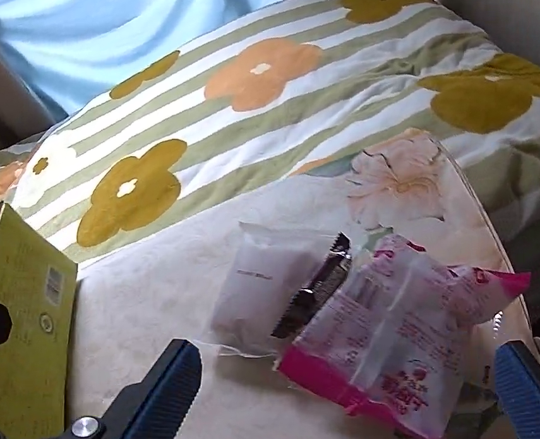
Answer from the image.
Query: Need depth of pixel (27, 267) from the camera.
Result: 12.7 in
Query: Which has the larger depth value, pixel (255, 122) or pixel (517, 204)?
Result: Pixel (255, 122)
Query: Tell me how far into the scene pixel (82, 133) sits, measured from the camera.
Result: 42.0 in
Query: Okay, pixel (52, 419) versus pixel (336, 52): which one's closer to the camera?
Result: Pixel (52, 419)
